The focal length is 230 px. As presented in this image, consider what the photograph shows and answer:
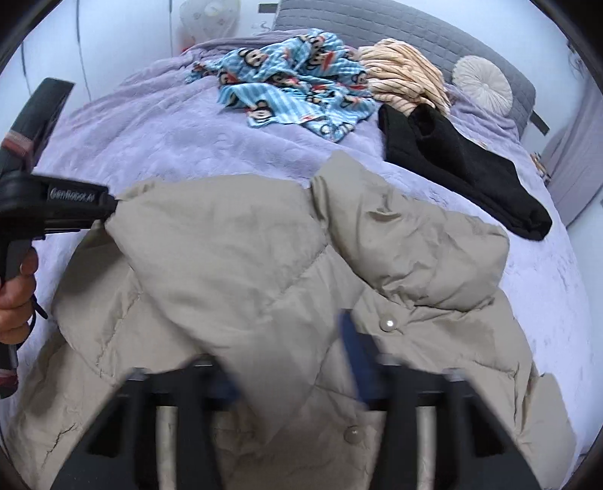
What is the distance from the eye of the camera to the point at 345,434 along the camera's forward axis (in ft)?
0.42

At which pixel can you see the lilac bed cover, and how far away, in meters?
(169, 127), 0.340 meters

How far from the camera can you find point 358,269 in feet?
0.68

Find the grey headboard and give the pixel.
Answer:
(396,28)

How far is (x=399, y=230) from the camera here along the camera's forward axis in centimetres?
20.4

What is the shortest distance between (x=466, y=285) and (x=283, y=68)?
1.616 feet

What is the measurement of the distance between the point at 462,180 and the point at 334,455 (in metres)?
0.46

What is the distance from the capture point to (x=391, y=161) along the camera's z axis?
1.116 ft

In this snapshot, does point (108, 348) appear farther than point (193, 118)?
No

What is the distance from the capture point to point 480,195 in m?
0.35

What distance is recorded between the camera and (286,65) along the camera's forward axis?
389mm

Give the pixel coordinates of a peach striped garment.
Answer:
(408, 78)

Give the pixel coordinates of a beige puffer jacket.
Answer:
[263,272]

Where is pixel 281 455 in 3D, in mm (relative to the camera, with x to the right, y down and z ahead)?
(-12, 145, 112)

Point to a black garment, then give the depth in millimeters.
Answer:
(453, 161), 342 millimeters

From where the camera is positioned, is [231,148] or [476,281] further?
[231,148]

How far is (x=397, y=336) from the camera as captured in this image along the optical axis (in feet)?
0.61

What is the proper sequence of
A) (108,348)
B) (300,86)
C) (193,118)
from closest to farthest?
1. (108,348)
2. (193,118)
3. (300,86)

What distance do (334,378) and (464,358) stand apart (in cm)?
14.1

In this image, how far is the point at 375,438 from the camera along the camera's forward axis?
125 mm

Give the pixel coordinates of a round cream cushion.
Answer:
(481,84)

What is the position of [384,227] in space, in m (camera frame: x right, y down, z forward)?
(0.075, -0.017, 0.202)

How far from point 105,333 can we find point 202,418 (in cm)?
15.0
